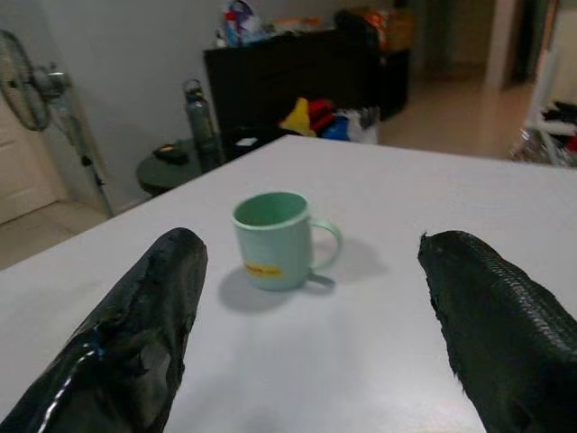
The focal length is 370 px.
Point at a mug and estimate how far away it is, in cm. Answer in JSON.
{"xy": [275, 238], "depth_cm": 31.1}
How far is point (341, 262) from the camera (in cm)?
37.9
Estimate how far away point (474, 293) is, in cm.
7.6
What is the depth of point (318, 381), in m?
0.27
